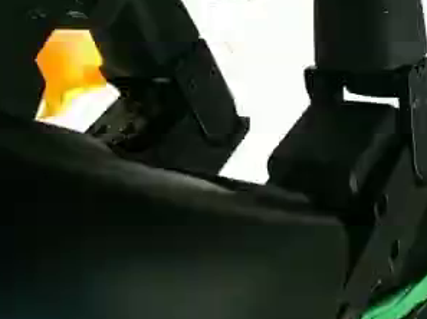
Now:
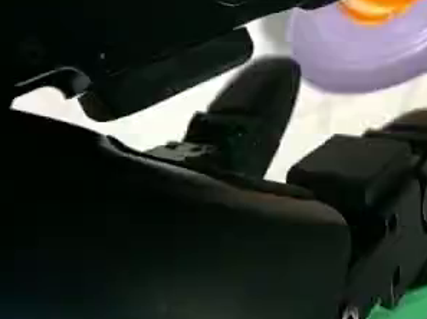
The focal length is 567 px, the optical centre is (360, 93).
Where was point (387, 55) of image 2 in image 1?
out of view
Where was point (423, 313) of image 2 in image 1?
out of view
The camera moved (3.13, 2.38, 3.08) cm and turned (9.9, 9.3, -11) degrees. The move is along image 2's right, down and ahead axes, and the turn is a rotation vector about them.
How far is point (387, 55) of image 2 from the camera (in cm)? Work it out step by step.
In image 1: out of view, so can't triangulate
Depth by eye ≈ 41.5 cm
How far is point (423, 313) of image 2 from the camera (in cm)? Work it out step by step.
In image 1: out of view, so can't triangulate
Depth by eye ≈ 94.1 cm
